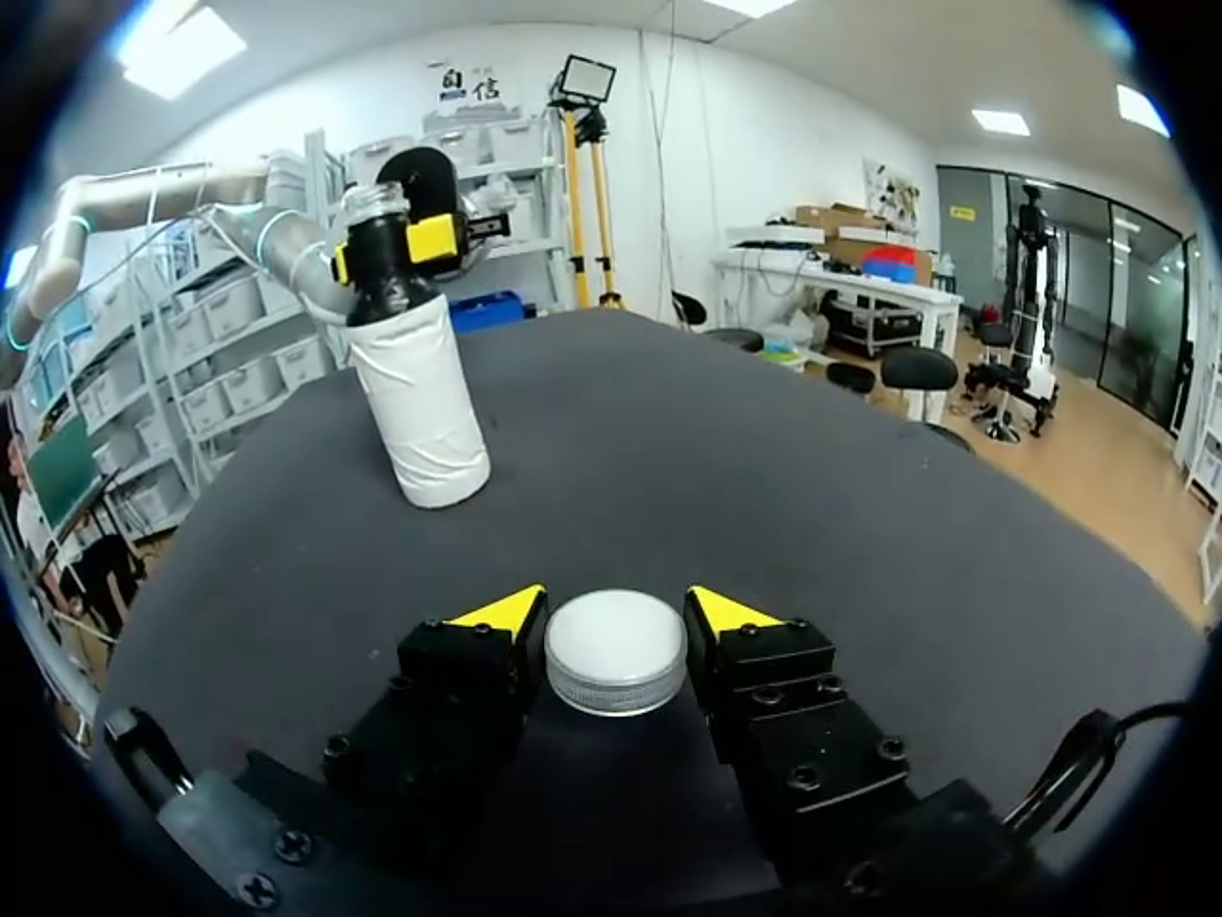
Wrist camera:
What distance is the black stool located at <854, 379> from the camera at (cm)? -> Seen from the camera, the black stool located at <854, 379> lies at a depth of 178.0 cm.
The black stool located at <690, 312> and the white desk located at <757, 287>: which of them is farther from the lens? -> Given the black stool located at <690, 312> and the white desk located at <757, 287>, the farther one from the lens is the white desk.
